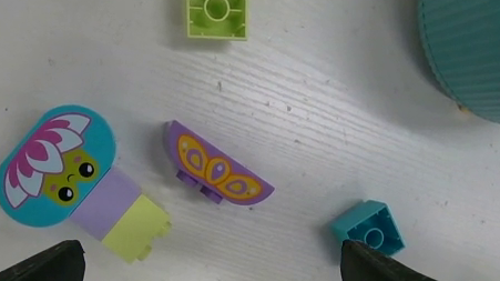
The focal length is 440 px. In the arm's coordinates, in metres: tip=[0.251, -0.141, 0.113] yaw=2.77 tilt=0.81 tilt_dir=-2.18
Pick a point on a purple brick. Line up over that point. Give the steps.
Purple brick: pixel (115, 191)
Spot straight below the gripper: (172, 211)
Error right in the image ≈ -0.031 m
Error up in the image ≈ 0.016 m
Image right, in the arm's axes = (cos(yaw), sin(yaw)) = (cos(2.77), sin(2.77)) = (-0.932, 0.363)
Image up, in the arm's axes = (-sin(yaw), cos(yaw)) = (-0.363, -0.932)
Move = error right × image right + error up × image up = -0.031 × (-0.932, 0.363) + 0.016 × (-0.363, -0.932) = (0.023, -0.026) m
New position = tip + move = (0.251, -0.141) + (0.023, -0.026) = (0.274, -0.167) m
Distance to move = √(0.023² + (-0.026)²) = 0.035 m
Lined up to begin with (within 0.02 m)? 0.035 ≥ 0.02, so no
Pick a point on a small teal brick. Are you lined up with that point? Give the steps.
Small teal brick: pixel (367, 223)
Spot straight below the gripper: (172, 211)
Error right in the image ≈ 0.115 m
Error up in the image ≈ -0.010 m
Image right, in the arm's axes = (cos(yaw), sin(yaw)) = (cos(2.77), sin(2.77)) = (-0.932, 0.363)
Image up, in the arm's axes = (-sin(yaw), cos(yaw)) = (-0.363, -0.932)
Move = error right × image right + error up × image up = 0.115 × (-0.932, 0.363) + (-0.010) × (-0.363, -0.932) = (-0.104, 0.051) m
New position = tip + move = (0.251, -0.141) + (-0.104, 0.051) = (0.147, -0.090) m
Distance to move = √((-0.104)² + 0.051²) = 0.116 m
Lined up (within 0.02 m)? 0.116 ≥ 0.02, so no
